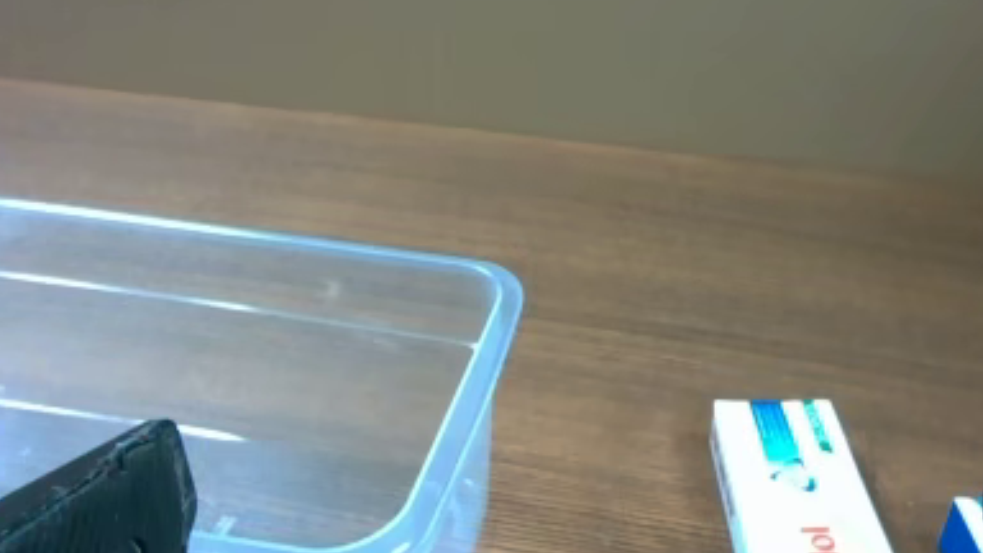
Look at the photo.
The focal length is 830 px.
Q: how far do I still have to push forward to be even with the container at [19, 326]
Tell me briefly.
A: Approx. 7.8 inches.
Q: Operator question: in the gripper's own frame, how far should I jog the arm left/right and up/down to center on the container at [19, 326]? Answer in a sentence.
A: It's 9.4 inches left and 5.0 inches down in the gripper's frame.
